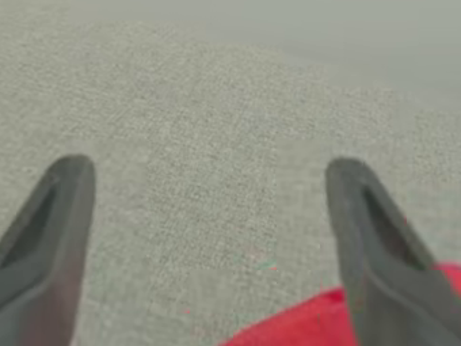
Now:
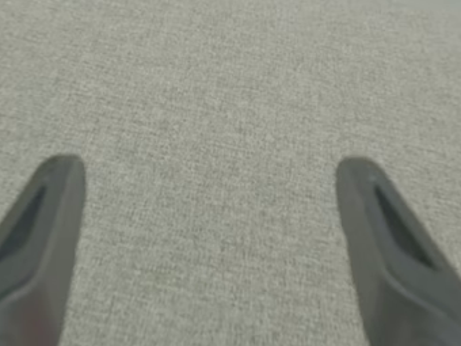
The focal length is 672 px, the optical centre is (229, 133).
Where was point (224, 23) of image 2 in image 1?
[395, 176]
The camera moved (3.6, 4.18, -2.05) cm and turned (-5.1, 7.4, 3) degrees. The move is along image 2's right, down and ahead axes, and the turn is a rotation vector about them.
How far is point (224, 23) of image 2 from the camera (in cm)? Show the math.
In image 1: (395, 176)
Lens distortion: small
Without the rotation = (395, 176) rotated by (5.1, -7.4, -3) degrees = (306, 109)
Shift in y = 109 - 23 = 86 px
Pixels from centre = 109 - 133 = -24 px
Depth = (focal length · move down - pixels from centre · move ahead) / shift = (672 · 4.18 - (-24) · (-2.05)) / 86 = (2808.96 - 49.2) / 86 = 2759.76 / 86 = 32.1 cm
